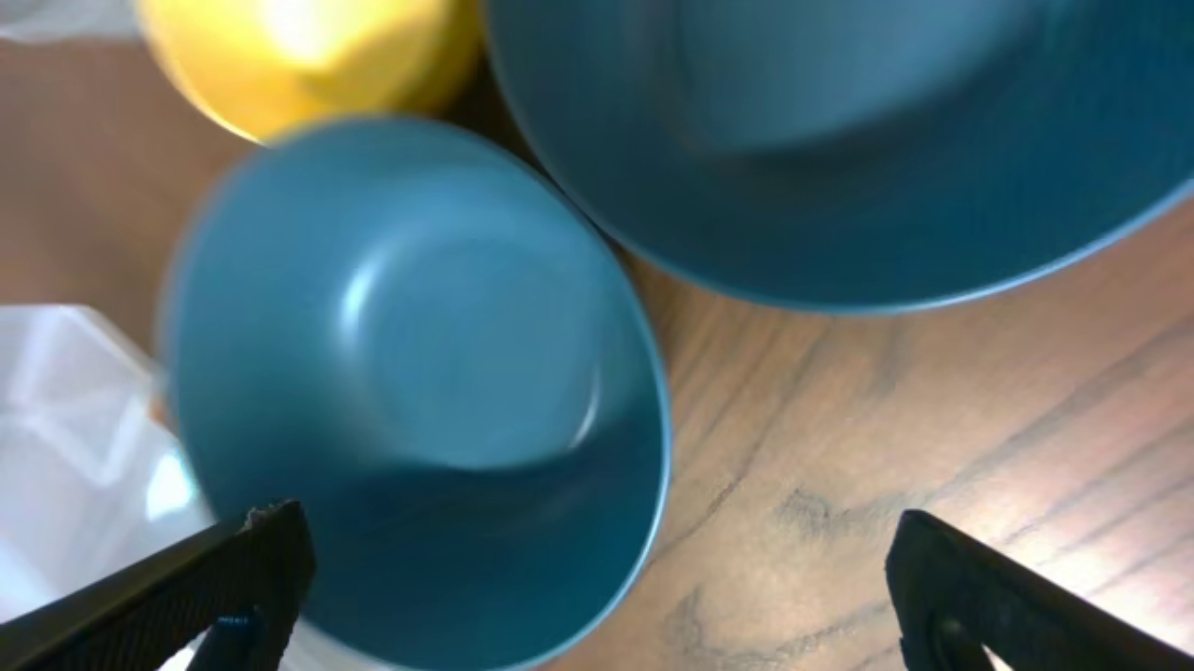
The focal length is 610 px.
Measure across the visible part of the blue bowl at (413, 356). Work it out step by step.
Actual size ~ 17.6 cm
Edges: (231, 178), (612, 605)
Size in the image = sqrt((612 - 231)**2 + (605 - 178)**2) = 572 px
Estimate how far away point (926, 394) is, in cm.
19.1
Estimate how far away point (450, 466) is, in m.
0.249
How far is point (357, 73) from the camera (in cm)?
23.0
